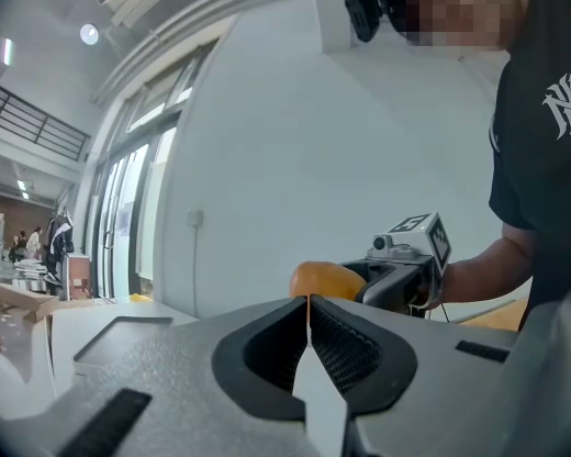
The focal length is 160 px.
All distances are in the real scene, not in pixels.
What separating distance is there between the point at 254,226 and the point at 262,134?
50.5cm

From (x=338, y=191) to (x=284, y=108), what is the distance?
58.7cm

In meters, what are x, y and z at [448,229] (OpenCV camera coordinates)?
(0.712, 0.017, 0.536)

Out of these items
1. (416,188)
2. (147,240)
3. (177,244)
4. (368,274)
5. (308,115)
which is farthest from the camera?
(147,240)

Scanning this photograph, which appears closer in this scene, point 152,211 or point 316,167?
point 316,167

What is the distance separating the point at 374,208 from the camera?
63.9 cm

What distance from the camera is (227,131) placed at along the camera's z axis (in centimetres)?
89.2

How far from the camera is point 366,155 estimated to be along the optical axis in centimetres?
66.3

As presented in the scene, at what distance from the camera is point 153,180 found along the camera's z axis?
57.70 inches

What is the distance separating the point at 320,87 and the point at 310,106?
0.165 m

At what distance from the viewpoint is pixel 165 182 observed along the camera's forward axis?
0.972m

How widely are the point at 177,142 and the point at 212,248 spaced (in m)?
0.833

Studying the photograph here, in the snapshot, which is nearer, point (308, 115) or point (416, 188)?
point (416, 188)

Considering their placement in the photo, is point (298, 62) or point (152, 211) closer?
point (298, 62)

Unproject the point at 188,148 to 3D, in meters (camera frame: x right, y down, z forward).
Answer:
(-0.668, -0.525, 0.972)

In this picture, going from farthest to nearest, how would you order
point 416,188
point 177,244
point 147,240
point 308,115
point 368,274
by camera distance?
point 147,240 → point 177,244 → point 308,115 → point 416,188 → point 368,274

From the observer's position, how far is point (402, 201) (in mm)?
607

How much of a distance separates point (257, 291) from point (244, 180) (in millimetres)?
549

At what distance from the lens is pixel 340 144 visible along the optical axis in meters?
0.700

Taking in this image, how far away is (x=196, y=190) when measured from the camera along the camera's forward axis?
910 mm

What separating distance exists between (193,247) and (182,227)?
15.0cm

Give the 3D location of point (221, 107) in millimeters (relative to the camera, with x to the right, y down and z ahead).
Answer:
(-459, -823, 940)

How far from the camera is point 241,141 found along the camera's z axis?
856mm
